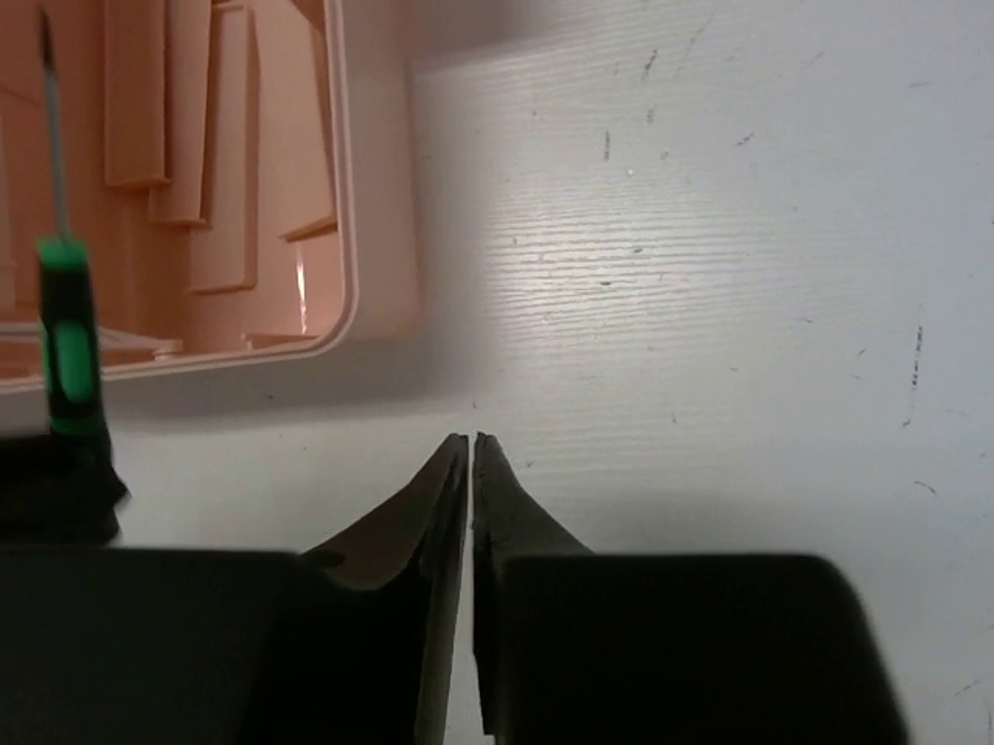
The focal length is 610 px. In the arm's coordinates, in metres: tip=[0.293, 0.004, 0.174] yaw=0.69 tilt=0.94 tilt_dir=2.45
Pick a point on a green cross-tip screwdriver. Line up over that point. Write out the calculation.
Green cross-tip screwdriver: pixel (70, 348)
Going straight down, the gripper lands at: (562, 425)
Error right in the picture ≈ -0.098 m
Error up in the picture ≈ 0.024 m
Picture right, in the arm's axes = (cos(yaw), sin(yaw)) = (cos(0.69), sin(0.69)) = (0.771, 0.637)
Picture up, in the arm's axes = (-sin(yaw), cos(yaw)) = (-0.637, 0.771)
Move = error right × picture right + error up × picture up = -0.098 × (0.771, 0.637) + 0.024 × (-0.637, 0.771) = (-0.091, -0.044) m
Goal = tip + move = (0.293, 0.004) + (-0.091, -0.044) = (0.202, -0.040) m
Length of the move = √((-0.091)² + (-0.044)²) = 0.101 m
Lined up to begin with (within 0.02 m)? 0.101 ≥ 0.02, so no
